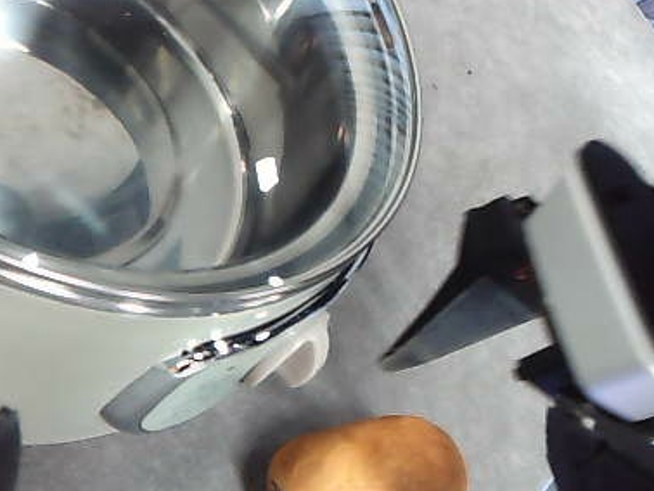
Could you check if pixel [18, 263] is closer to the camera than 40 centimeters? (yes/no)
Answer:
yes
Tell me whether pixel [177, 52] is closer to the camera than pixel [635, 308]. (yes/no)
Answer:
no
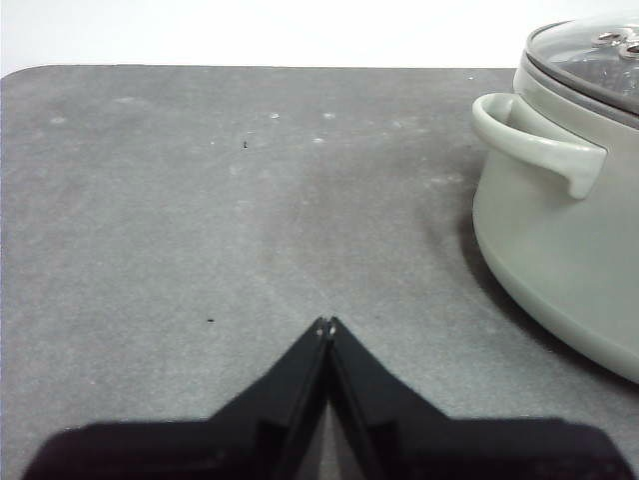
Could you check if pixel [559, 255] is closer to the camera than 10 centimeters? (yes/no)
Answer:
no
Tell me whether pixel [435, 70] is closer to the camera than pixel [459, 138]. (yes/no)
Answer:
no
